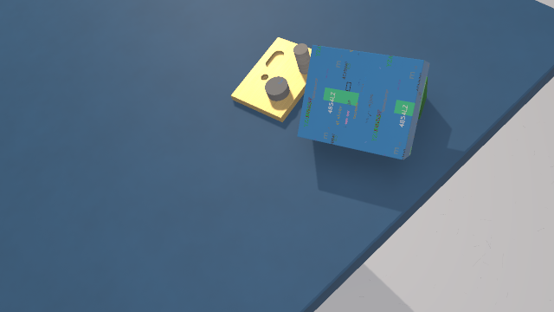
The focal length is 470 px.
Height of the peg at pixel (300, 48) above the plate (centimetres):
3.7
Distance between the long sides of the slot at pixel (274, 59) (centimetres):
1.7
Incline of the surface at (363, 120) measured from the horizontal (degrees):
38
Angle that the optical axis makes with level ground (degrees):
56
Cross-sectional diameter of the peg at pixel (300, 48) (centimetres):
1.8
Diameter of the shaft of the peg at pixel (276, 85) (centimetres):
2.9
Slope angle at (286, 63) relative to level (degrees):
1
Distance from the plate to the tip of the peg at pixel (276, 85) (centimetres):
1.2
